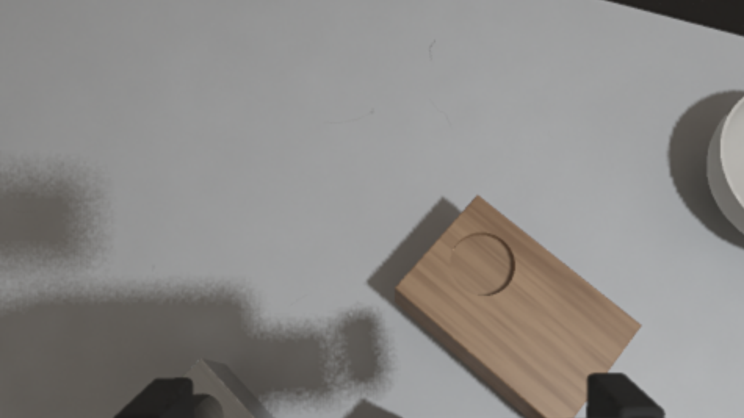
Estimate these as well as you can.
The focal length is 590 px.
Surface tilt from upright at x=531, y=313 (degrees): 90
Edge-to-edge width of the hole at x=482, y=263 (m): 0.027
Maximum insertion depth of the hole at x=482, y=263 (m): 0.004
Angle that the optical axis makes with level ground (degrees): 71
